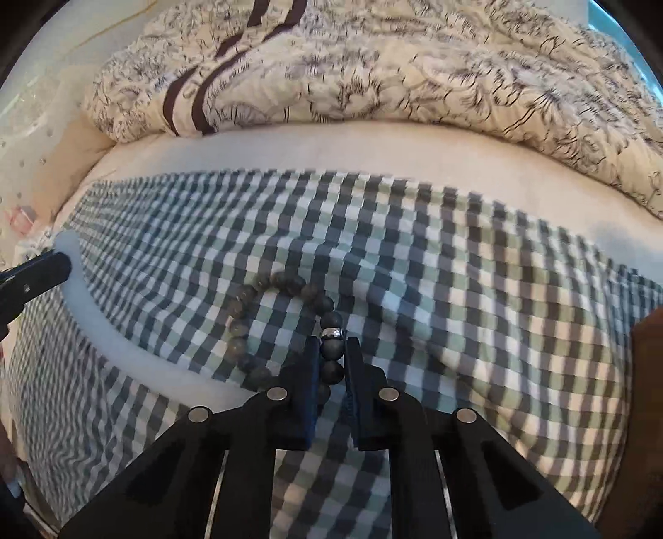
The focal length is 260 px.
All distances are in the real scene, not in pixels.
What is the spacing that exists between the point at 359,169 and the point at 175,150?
0.306 m

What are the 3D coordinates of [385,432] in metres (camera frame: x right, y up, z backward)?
(0.016, -0.046, -0.066)

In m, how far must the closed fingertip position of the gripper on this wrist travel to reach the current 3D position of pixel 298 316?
0.028

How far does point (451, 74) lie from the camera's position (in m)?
0.164

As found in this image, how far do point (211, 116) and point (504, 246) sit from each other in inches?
14.96

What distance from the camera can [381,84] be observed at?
193 mm

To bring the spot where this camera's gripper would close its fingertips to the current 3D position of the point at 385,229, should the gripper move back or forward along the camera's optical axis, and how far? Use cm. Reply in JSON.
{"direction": "forward", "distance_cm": 2.9}

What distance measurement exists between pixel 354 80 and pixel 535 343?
0.880ft

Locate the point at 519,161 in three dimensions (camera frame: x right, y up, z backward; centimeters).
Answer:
(18.3, 11.4, -18.0)

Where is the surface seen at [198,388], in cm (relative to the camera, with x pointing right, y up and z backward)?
(-7.5, -6.2, -12.2)

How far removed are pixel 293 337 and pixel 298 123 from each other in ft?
0.819

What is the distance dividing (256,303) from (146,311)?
93mm

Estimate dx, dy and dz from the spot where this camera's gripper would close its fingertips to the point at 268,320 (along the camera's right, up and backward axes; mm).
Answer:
(-37, 13, -14)

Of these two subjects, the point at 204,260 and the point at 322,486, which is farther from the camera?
the point at 204,260

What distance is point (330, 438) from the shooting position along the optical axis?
106 mm

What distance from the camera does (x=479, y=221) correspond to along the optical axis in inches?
5.63

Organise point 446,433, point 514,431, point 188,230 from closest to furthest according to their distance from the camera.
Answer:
point 446,433
point 514,431
point 188,230

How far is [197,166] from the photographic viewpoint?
25.8 cm

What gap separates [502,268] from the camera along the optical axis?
0.130m

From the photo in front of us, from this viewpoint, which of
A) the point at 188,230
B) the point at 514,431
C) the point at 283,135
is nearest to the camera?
the point at 514,431

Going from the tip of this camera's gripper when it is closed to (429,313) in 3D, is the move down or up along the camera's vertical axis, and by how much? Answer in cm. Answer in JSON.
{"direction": "up", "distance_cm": 1.8}

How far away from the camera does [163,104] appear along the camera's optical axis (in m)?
0.294

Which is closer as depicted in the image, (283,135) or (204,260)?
(204,260)

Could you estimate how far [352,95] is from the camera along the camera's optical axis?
0.210 m

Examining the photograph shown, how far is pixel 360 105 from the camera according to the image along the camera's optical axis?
218mm

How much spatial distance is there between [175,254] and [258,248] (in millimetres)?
81

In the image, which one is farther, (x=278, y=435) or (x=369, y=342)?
(x=369, y=342)
